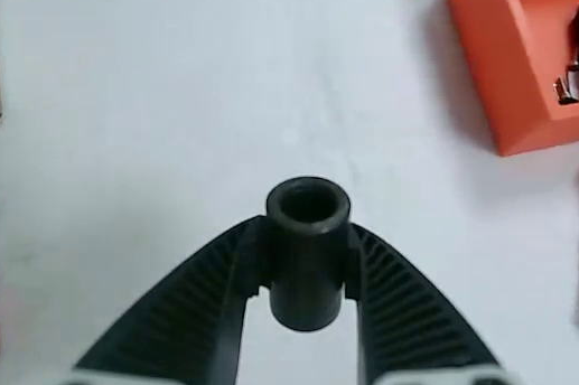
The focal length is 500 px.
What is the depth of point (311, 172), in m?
0.234
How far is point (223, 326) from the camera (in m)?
0.095
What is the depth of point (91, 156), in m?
0.231
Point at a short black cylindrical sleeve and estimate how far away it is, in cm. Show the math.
Pixel: (308, 289)
Endpoints: (307, 177), (313, 330)
Size in pixels = √((313 - 307)² + (330 - 177)²) = 153 px
True size ≈ 4.3 cm
Depth = focal length × true size / size in pixels = 500 × 4.3 / 153 = 14.1 cm
